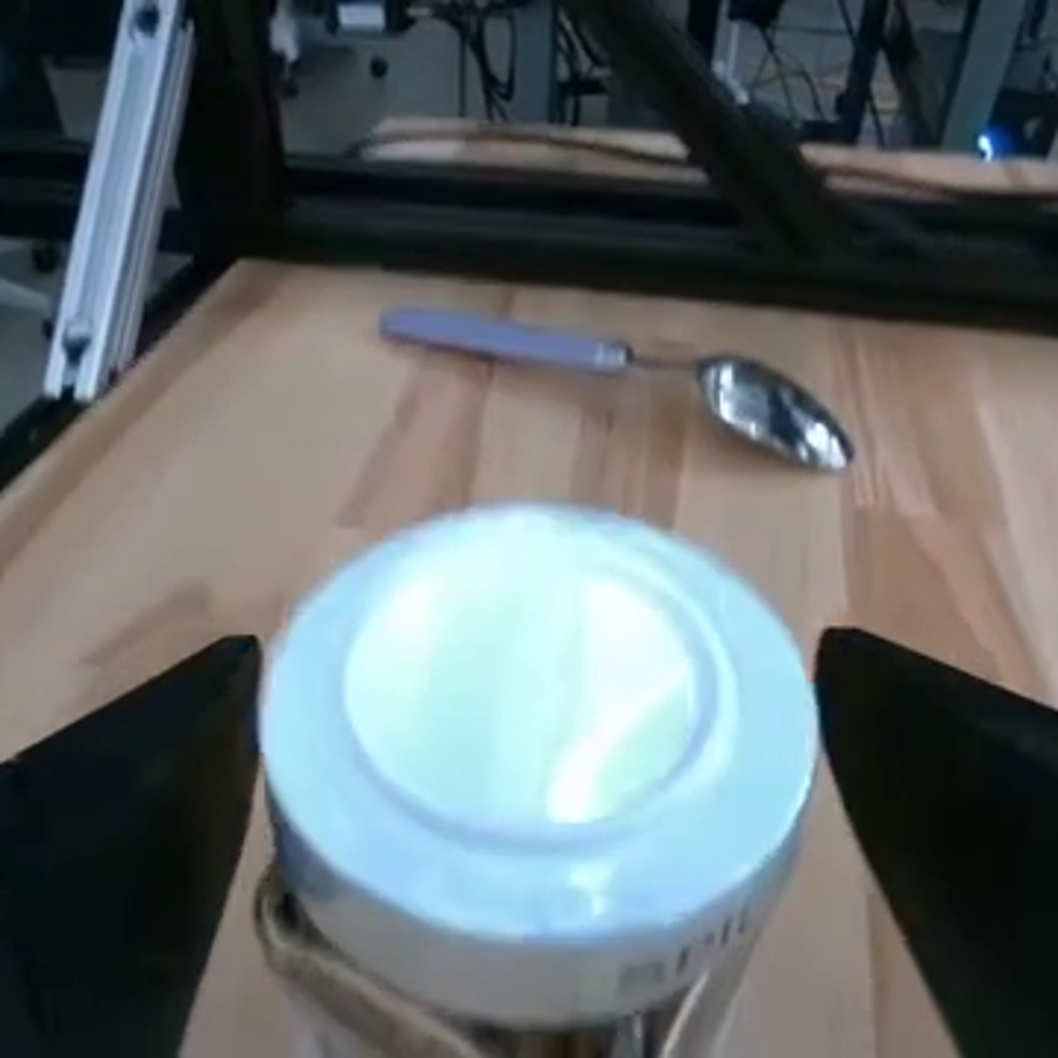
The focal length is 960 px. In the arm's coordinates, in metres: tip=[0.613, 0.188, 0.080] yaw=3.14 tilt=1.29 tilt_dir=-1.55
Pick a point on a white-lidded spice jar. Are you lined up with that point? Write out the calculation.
White-lidded spice jar: pixel (536, 747)
Going straight down, the gripper lands at: (564, 687)
Offset right in the picture: about -0.004 m
Offset up in the picture: about -0.026 m
Picture right, in the arm's axes = (cos(yaw), sin(yaw)) = (cos(3.14), sin(3.14)) = (-1.000, 0.002)
Picture up, in the arm's axes = (-sin(yaw), cos(yaw)) = (-0.002, -1.000)
Move = offset right * picture right + offset up * picture up = -0.004 * (-1.000, 0.002) + (-0.026) * (-0.002, -1.000) = (0.004, 0.026) m
Goal = tip + move = (0.613, 0.188) + (0.004, 0.026) = (0.617, 0.214) m
Length of the move = sqrt(0.004^2 + 0.026^2) = 0.026 m
Lined up (within 0.02 m)? 0.026 >= 0.02, so no
